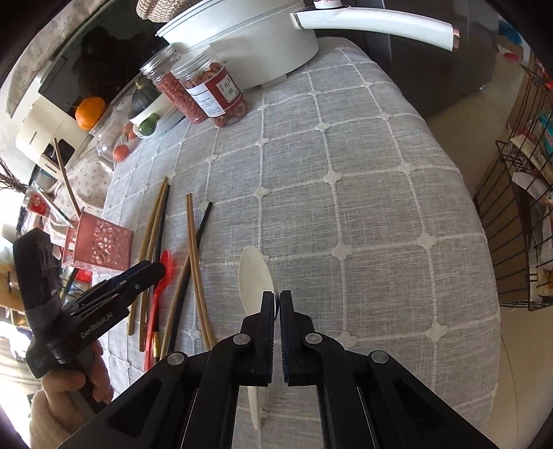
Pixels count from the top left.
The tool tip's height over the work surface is 3.8cm.
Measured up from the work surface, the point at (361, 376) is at 8.4cm.
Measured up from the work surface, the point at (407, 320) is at 0.0cm.
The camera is 16.4cm above the work surface.
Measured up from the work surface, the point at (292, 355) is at 8.7cm.
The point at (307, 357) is 8.5cm above the work surface.
